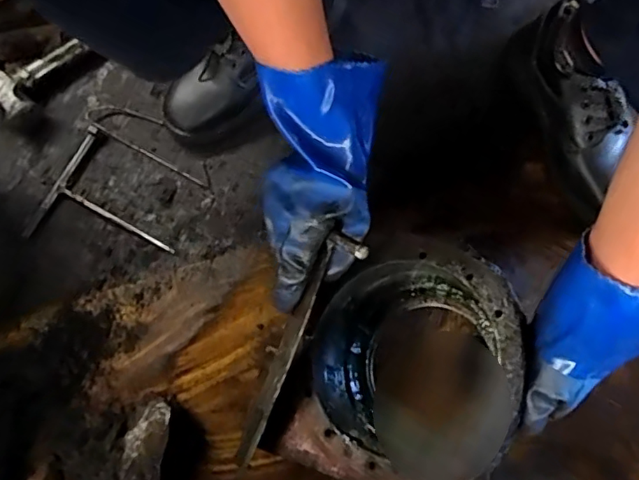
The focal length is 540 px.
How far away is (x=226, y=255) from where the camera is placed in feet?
2.070

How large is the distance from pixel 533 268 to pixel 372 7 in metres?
0.381

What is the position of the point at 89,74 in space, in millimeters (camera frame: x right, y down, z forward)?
(-290, -210, 701)

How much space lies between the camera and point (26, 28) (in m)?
0.719

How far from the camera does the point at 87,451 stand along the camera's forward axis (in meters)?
0.549

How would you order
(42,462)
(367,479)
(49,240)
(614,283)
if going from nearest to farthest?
1. (614,283)
2. (367,479)
3. (42,462)
4. (49,240)

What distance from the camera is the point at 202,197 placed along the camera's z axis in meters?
0.652

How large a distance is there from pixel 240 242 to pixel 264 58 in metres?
0.286

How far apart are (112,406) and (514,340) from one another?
0.426 meters

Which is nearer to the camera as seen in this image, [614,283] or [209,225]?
[614,283]

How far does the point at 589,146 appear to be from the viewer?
1.845 feet

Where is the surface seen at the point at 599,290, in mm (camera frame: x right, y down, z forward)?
(206, 37, 383)

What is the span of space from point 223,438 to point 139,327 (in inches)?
5.99

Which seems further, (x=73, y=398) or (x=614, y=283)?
(x=73, y=398)

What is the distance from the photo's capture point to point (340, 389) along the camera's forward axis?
553 mm

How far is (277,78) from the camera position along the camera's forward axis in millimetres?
405

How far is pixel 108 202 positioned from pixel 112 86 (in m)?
0.155

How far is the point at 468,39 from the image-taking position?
676mm

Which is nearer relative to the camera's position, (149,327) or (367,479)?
(367,479)

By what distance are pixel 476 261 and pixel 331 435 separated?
7.83 inches

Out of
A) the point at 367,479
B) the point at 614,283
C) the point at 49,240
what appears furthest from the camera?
the point at 49,240

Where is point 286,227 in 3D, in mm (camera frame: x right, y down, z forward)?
(-27, -10, 453)

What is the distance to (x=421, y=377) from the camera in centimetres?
58.9
